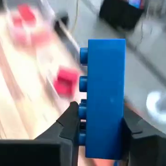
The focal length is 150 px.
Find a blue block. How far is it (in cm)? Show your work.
Location: (101, 96)
Edge pixels: (86, 98), (123, 99)
Apparent size = sqrt((123 - 86)**2 + (99 - 98)**2) = 37 px
Real size ~ 1.9 cm
Distance = focal length * real size / apparent size = 150 * 1.9 / 37 = 7.7 cm
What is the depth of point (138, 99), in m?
1.525
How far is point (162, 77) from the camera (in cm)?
177.5
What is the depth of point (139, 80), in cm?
166.6
